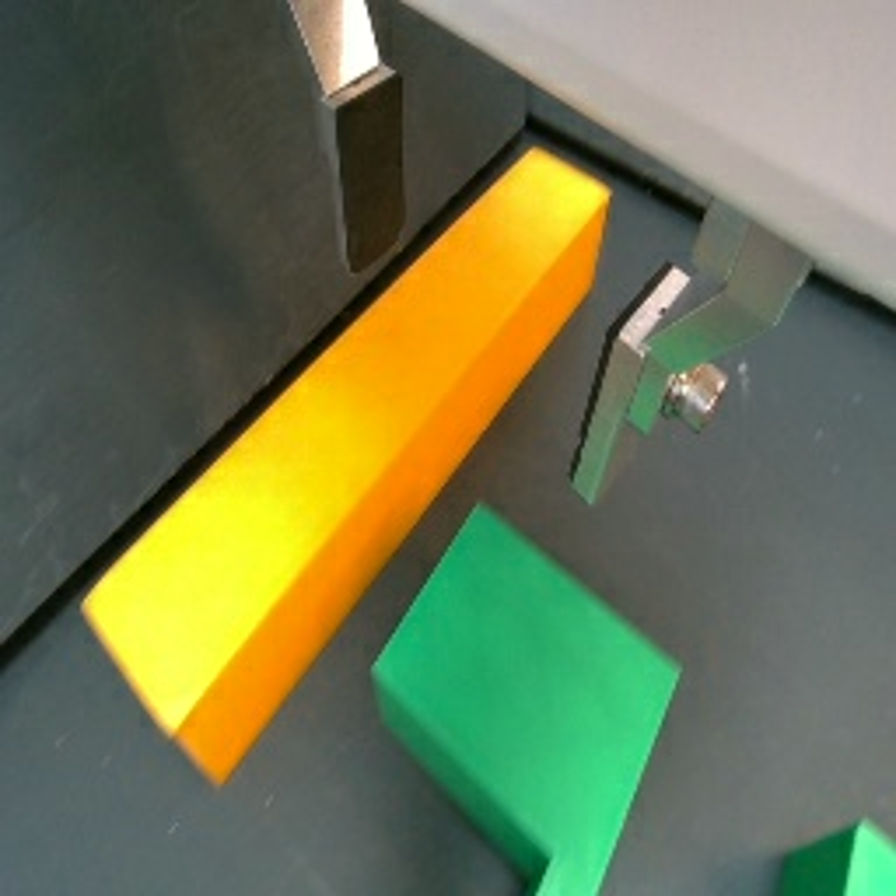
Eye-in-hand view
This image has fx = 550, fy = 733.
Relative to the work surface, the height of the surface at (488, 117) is 2 cm.
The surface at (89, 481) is 2 cm above the work surface.
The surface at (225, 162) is 5 cm above the work surface.
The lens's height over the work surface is 16 cm.
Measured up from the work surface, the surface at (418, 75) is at 5 cm.
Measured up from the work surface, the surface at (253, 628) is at 4 cm.
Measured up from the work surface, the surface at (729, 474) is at 0 cm.
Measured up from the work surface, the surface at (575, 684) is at 3 cm.
